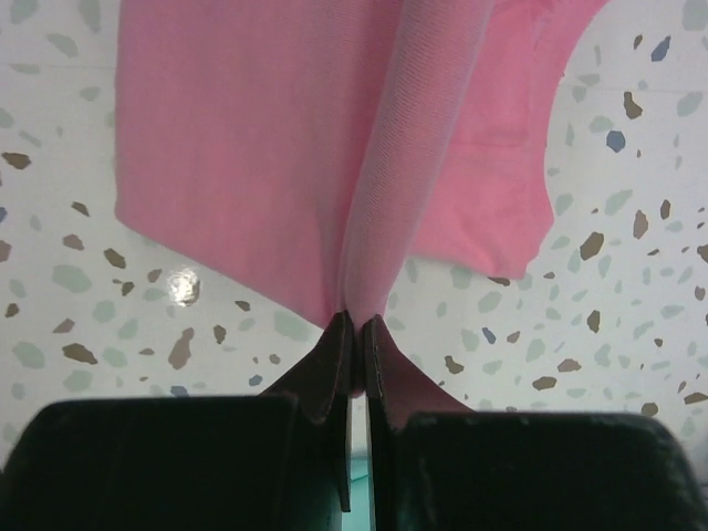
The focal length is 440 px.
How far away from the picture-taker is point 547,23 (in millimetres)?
242

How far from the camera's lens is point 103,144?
22.9 centimetres

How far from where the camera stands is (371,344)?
0.113 metres

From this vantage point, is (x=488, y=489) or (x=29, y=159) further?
(x=29, y=159)

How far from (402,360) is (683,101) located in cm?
29.6

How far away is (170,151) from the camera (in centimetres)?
22.3

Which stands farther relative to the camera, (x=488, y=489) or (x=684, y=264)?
(x=684, y=264)

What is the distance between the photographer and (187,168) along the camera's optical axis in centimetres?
22.6

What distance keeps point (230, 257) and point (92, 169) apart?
87mm

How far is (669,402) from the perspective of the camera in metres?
0.371

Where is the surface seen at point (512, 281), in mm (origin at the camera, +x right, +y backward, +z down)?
(104, -303, 6)

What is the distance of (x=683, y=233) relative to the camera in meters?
0.314

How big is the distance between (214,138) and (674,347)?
1.238ft

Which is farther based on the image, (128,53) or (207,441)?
(128,53)

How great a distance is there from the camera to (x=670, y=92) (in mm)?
275

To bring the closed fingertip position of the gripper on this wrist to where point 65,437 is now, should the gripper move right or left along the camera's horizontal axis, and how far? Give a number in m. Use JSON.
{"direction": "left", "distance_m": 0.021}

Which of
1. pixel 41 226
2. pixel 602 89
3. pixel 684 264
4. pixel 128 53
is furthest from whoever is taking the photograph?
pixel 684 264

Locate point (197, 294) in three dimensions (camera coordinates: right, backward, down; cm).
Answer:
(-10.2, -26.7, 1.4)

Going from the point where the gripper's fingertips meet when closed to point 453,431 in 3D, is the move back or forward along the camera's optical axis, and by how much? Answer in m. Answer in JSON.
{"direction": "back", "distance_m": 0.117}

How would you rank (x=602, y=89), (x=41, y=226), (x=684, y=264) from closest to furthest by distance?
(x=41, y=226) → (x=602, y=89) → (x=684, y=264)

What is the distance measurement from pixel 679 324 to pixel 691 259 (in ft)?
0.182

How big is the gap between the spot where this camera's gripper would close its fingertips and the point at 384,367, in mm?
54

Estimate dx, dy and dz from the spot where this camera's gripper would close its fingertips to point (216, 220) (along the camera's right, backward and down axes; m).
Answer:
(-0.078, -0.085, -0.046)

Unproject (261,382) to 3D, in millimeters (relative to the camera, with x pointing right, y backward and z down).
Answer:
(-69, -295, 75)

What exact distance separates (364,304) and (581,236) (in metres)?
0.222

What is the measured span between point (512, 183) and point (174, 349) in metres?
0.238

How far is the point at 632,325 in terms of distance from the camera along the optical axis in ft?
1.099
